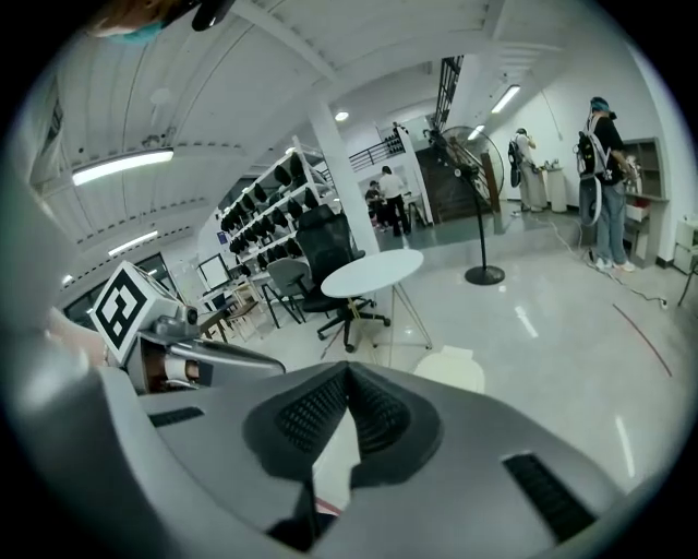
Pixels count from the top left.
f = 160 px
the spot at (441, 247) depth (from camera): 185.7 centimeters
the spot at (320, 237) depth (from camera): 146.4 centimeters
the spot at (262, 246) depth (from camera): 231.0 centimeters
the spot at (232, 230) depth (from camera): 231.0 centimeters
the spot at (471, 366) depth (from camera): 41.1 centimeters
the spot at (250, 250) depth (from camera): 230.8 centimeters
